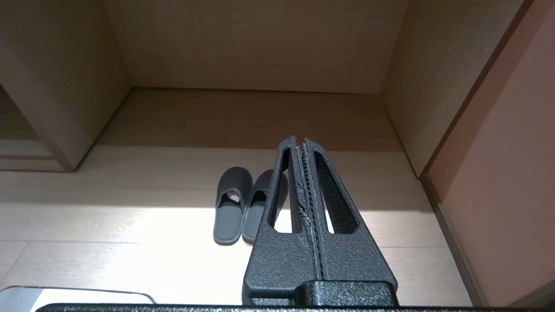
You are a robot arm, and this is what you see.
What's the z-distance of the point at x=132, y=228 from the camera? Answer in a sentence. As far as I can tell, the point at x=132, y=228 is 80.1 cm from the camera.
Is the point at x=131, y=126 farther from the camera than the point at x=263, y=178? Yes.
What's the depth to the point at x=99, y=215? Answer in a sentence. The distance between the lens and the point at x=99, y=215 is 82.6 cm.
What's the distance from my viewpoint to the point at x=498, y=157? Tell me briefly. The point at x=498, y=157 sits 63.5 cm from the camera.
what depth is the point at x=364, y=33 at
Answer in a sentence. The photo places the point at x=364, y=33 at a depth of 112.2 cm.
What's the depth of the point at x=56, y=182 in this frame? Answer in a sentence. Measured from the camera, the point at x=56, y=182 is 90.2 cm away.
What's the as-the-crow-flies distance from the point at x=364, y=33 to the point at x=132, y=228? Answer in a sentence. The direct distance between the point at x=364, y=33 and the point at x=132, y=228 works out to 108.7 cm.
